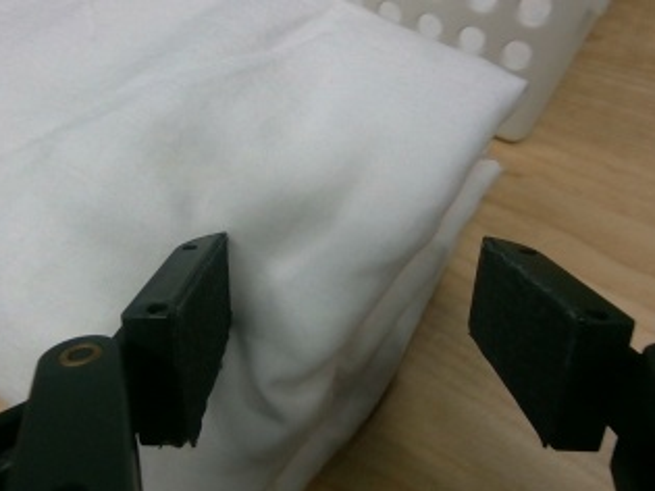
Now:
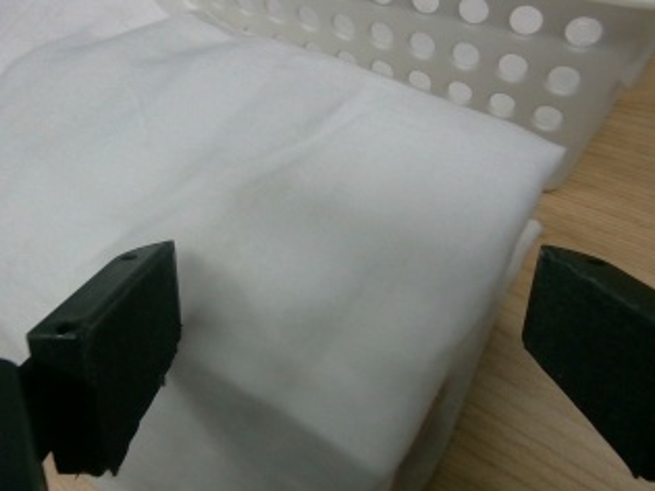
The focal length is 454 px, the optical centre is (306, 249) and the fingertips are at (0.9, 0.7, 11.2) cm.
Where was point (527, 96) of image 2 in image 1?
[497, 30]
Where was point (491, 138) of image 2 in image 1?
[454, 67]
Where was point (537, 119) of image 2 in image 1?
[506, 57]
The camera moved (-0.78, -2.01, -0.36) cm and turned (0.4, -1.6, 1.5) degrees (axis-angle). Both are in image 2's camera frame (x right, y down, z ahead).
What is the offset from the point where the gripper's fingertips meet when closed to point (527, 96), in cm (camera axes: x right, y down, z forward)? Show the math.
In image 1: (497, 30)
Lens distortion: small
With the camera's turn undone = (497, 30) rotated by (-0.4, 1.6, -1.5) degrees = (506, 26)
Parallax in y = 26 - 96 = -70 px
Pixels from centre = 26 - 249 = -223 px
Depth = (focal length * move down - pixels from centre * move ahead) / parallax = (454 * (-2.01) - (-223) * (-0.36)) / (-70) = (-912.54 - 80.28) / (-70) = -992.82 / (-70) = 14.2 cm
Right of the camera = (x - centre x) * depth / focal length = (527 - 306) * 14.2 / 454 = 6.9 cm
Down from the camera = (y - centre y) * depth / focal length = (96 - 249) * 14.2 / 454 = -4.8 cm
From the fingertips = (right, down, depth) - fingertips = (6.9, -4.8, 14.2) - (0.9, 0.7, 11.2) = (6.0, -5.5, 3.0) cm
If I closed now, would that point be between the fingertips? no
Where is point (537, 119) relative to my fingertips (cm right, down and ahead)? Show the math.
In image 1: (506, 57)
Lens distortion: small
With the camera's turn undone = (506, 57) rotated by (-0.4, 1.6, -1.5) degrees = (516, 53)
Parallax in y = 53 - 119 = -66 px
Pixels from centre = 53 - 249 = -196 px
Depth = (focal length * move down - pixels from centre * move ahead) / parallax = (454 * (-2.01) - (-196) * (-0.36)) / (-66) = (-912.54 - 70.56) / (-66) = -983.1 / (-66) = 14.9 cm
Right of the camera = (x - centre x) * depth / focal length = (537 - 306) * 14.9 / 454 = 7.6 cm
Down from the camera = (y - centre y) * depth / focal length = (119 - 249) * 14.9 / 454 = -4.3 cm
From the fingertips = (right, down, depth) - fingertips = (7.6, -4.3, 14.9) - (0.9, 0.7, 11.2) = (6.7, -5.0, 3.7) cm
If I closed now, would that point be between the fingertips? no
